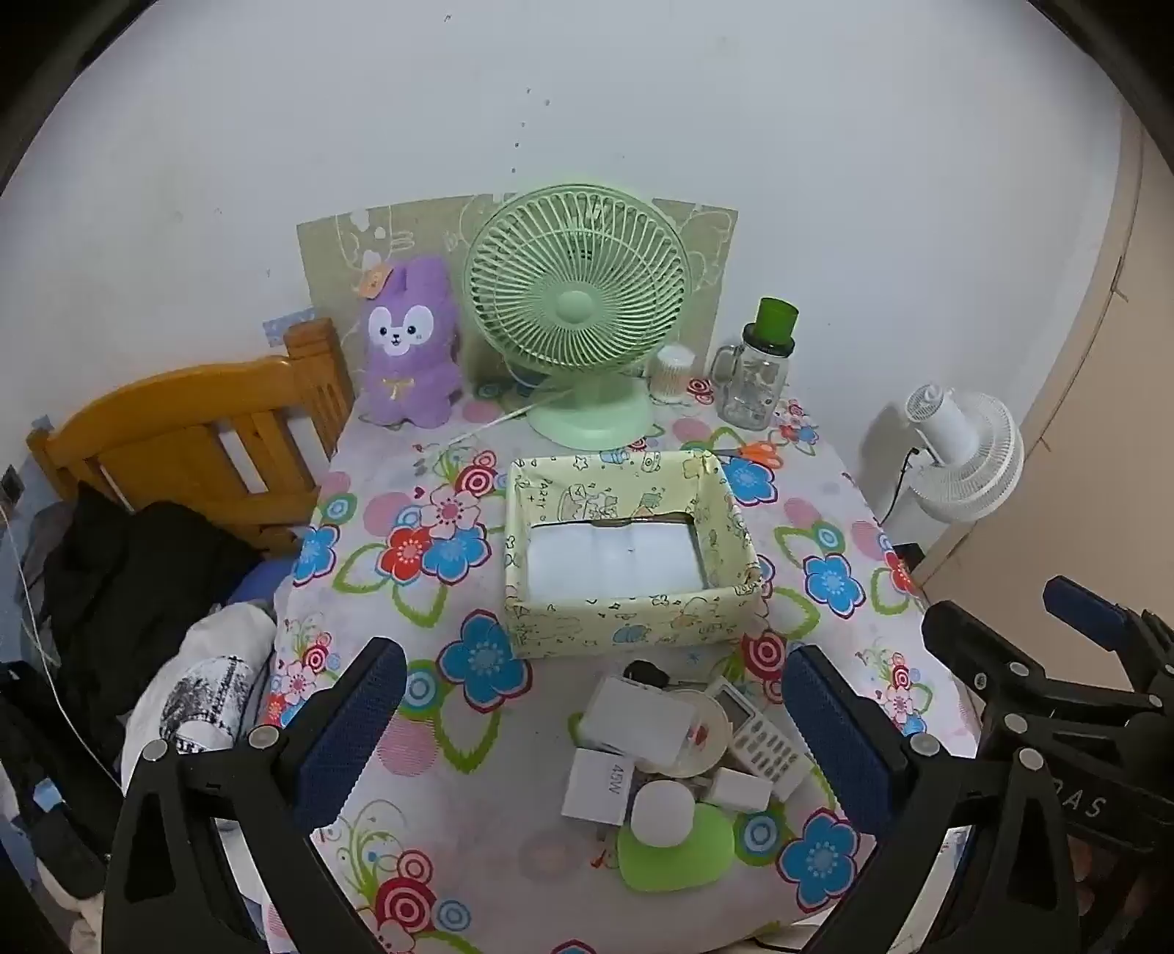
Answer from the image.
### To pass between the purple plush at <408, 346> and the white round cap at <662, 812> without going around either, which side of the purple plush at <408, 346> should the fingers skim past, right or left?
Right

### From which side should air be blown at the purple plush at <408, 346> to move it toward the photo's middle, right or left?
Left

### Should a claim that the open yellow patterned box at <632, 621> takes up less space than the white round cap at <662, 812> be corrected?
Yes

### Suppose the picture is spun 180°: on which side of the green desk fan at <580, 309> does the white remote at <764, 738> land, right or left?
Left

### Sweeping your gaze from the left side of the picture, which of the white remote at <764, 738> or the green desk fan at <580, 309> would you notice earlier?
The green desk fan

